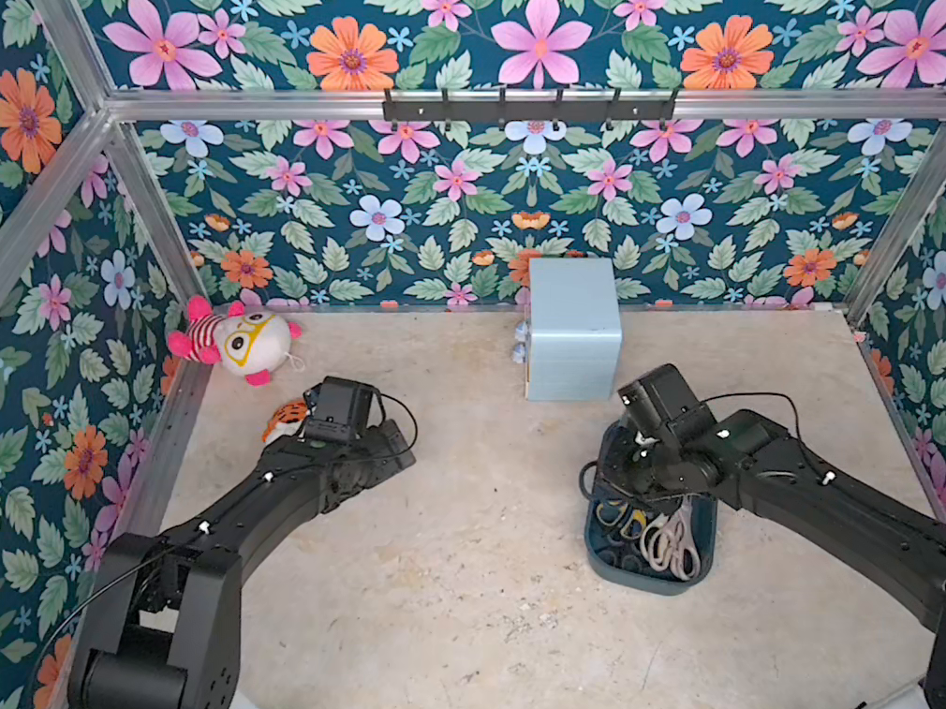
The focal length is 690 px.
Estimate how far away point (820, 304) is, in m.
1.250
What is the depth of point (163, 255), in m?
1.143
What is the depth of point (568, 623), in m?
0.878
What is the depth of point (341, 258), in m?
1.190
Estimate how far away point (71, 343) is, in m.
0.929
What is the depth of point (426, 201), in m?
1.106
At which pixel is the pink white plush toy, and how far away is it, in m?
(253, 345), 1.089 m
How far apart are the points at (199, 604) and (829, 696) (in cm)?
74.8
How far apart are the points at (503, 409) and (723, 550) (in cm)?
38.5
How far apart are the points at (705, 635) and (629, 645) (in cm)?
9.9
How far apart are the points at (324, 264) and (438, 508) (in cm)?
48.6
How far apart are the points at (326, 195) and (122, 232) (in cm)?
31.1
